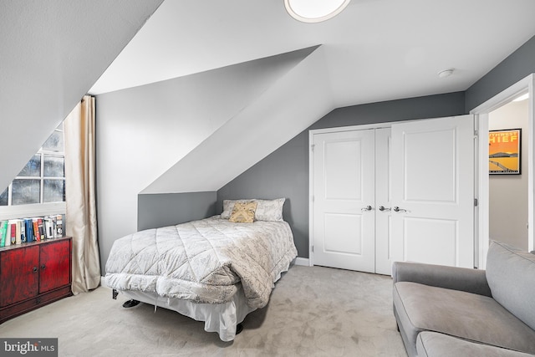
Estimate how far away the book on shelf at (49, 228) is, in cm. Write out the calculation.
Opposite edges: (48, 215), (50, 238)
Real span ≈ 24.0 cm
Apparent span = √((50 - 48)² + (238 - 215)²) = 23 px
Focal length ≈ 230 px
Distance from the camera = focal length × real span / apparent span = 230 × 24.0 / 23 = 240.0 cm
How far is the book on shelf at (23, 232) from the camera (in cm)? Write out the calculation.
Opposite edges: (22, 219), (23, 242)
Real span ≈ 22.0 cm
Apparent span = √((23 - 22)² + (242 - 219)²) = 23 px
Distance from the camera = focal length × real span / apparent span = 230 × 22.0 / 23 = 220.0 cm
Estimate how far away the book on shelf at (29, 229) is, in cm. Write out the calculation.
Opposite edges: (28, 218), (29, 242)
Real span ≈ 23.2 cm
Apparent span = √((29 - 28)² + (242 - 218)²) = 24 px
Distance from the camera = focal length × real span / apparent span = 230 × 23.2 / 24 = 222.3 cm
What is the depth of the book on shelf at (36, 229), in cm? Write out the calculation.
Opposite edges: (34, 218), (38, 241)
Real span ≈ 23.6 cm
Apparent span = √((38 - 34)² + (241 - 218)²) = 23 px
Distance from the camera = focal length × real span / apparent span = 230 × 23.6 / 23 = 236.0 cm
